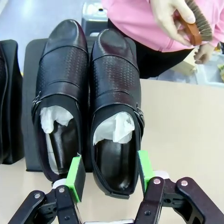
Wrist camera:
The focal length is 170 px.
Question: Say how far the point at [183, 110] is from the brush at [198, 25].
Answer: 215 mm

Question: Say how far the point at [173, 61] is from the point at [131, 151].
Answer: 544 mm

Question: Say how far the point at [169, 92] is from the point at [145, 127].
Answer: 116 mm

Question: Say how far the point at [80, 144] is from the point at [59, 162].
Answer: 57 mm

